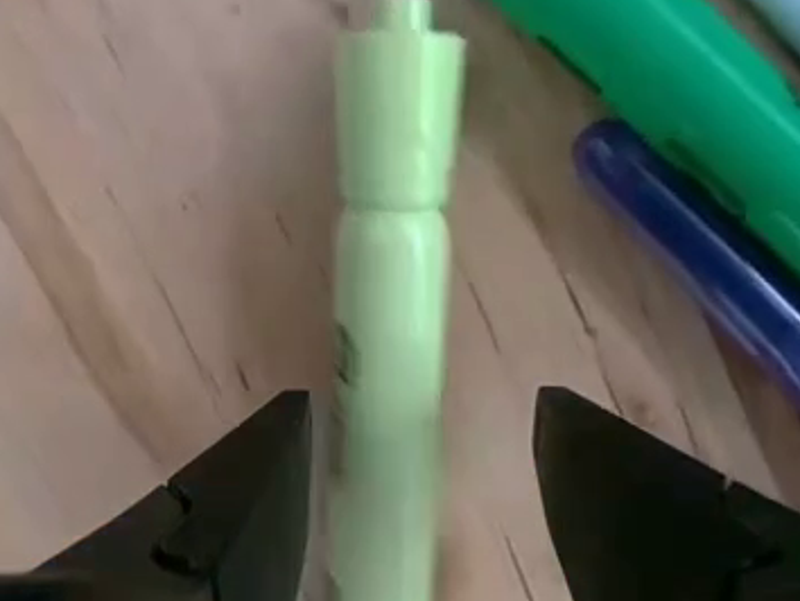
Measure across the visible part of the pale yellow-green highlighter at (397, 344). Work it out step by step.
Real size: about 1.5 cm
Opposite edges: (337, 344), (445, 345)
Size in the image = sqrt((445 - 337)^2 + (345 - 344)^2) = 108 px
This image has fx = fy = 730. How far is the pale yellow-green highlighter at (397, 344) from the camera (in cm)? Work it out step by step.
Distance = focal length * real size / size in the image = 730 * 1.5 / 108 = 10.1 cm
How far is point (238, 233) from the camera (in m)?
0.118
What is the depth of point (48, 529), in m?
0.136
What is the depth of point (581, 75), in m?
0.092
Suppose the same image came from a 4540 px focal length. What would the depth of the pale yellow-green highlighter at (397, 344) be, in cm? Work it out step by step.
Distance = focal length * real size / size in the image = 4540 * 1.5 / 108 = 63.1 cm
